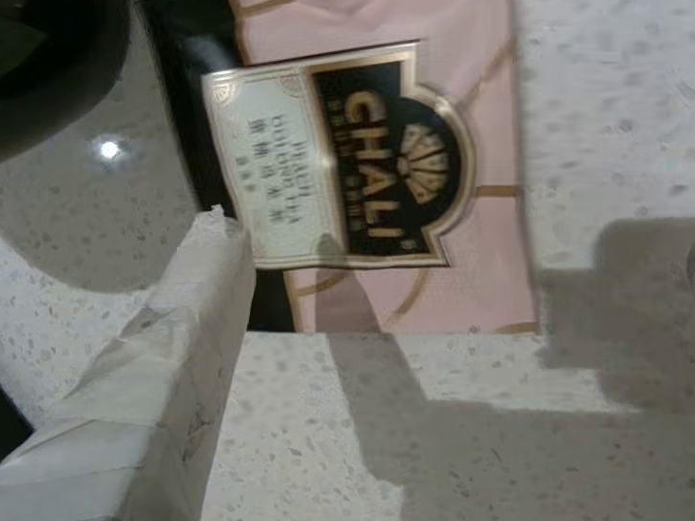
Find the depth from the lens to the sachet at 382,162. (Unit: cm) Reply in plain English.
The range from the camera to the sachet at 382,162 is 14.4 centimeters.

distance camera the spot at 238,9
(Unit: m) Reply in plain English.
The distance between the lens and the spot at 238,9 is 0.148 meters.

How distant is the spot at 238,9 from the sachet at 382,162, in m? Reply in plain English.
The 3D distance between the sachet at 382,162 and the spot at 238,9 comes to 0.048 meters.

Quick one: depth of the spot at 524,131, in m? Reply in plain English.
The camera sees the spot at 524,131 at a depth of 0.136 meters.

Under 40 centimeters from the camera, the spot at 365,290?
yes

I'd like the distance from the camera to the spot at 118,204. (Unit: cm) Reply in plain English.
Looking through the camera, the spot at 118,204 is about 18.8 centimeters away.

